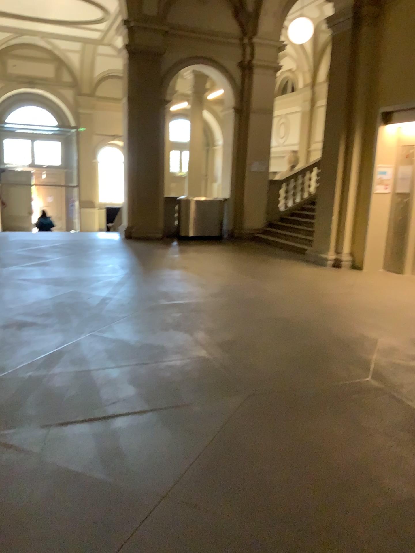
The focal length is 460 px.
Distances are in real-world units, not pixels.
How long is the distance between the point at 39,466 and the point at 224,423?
105 cm

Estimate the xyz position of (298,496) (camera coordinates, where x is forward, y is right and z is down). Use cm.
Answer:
(215, 42, 103)

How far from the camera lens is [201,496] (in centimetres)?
211

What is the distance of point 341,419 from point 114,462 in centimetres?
141

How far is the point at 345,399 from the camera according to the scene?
315 cm

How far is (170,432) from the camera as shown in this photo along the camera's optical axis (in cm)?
265

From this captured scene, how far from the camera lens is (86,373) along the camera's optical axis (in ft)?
11.1

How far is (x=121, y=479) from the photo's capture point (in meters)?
2.22

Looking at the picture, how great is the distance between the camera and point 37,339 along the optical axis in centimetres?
405

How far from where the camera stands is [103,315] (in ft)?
15.7

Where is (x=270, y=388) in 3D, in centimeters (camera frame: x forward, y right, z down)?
(326, 44, 80)

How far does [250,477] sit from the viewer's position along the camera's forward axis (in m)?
2.27

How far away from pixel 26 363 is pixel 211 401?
4.97 feet

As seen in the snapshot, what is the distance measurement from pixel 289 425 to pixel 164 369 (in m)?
1.13

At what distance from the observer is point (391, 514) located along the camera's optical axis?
2.06m

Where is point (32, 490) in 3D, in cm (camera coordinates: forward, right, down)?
(212, -81, 99)
